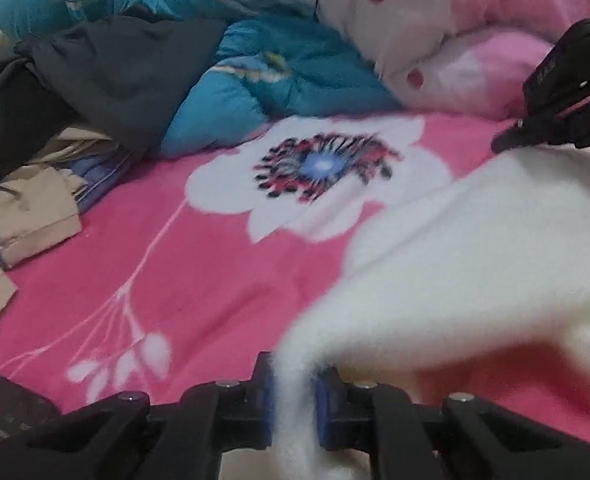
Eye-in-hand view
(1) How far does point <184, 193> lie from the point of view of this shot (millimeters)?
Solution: Estimated at 371 millimeters.
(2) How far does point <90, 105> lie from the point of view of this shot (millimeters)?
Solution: Estimated at 378 millimeters.
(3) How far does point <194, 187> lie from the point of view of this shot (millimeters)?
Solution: Estimated at 381 millimeters.
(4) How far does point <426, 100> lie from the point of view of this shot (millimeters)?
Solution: Estimated at 446 millimeters.
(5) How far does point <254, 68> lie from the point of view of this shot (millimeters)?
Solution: Estimated at 464 millimeters.
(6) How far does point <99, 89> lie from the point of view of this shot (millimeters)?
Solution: Estimated at 390 millimeters.
